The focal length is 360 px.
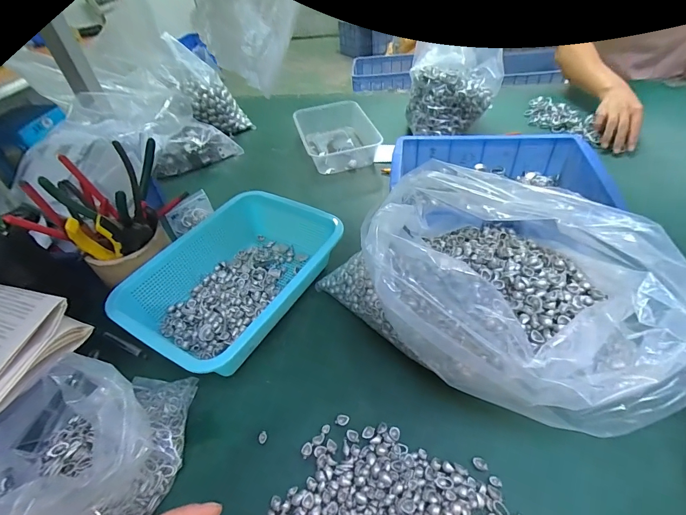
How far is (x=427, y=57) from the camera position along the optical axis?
704 millimetres

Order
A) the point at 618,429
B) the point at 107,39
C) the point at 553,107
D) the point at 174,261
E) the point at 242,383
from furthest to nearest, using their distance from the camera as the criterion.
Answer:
1. the point at 553,107
2. the point at 107,39
3. the point at 174,261
4. the point at 242,383
5. the point at 618,429

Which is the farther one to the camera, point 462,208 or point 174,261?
point 174,261

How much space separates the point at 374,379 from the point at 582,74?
2.519ft

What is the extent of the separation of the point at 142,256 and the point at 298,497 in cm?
33.7

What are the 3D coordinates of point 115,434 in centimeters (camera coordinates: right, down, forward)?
(-19.1, 14.9, 30.5)

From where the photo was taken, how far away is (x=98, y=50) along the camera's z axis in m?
0.672

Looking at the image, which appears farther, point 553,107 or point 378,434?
point 553,107

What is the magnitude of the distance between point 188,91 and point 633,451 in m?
0.870

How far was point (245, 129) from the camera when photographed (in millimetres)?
840

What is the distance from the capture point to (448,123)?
715 millimetres

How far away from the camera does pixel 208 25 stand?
0.199 metres

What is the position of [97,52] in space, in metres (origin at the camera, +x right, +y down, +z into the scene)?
(-0.452, -0.377, 0.666)

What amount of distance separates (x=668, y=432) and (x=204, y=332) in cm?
50.1

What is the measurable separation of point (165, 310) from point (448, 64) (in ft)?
2.174

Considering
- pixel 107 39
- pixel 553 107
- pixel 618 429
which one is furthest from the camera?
pixel 553 107

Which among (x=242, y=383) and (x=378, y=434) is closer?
(x=378, y=434)

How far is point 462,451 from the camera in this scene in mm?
351

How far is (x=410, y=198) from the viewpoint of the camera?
392 millimetres

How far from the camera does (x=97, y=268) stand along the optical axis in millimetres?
451

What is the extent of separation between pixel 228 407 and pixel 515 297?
32.0 centimetres

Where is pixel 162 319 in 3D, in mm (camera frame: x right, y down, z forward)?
(-235, 81, 472)

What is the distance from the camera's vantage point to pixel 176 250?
19.40 inches
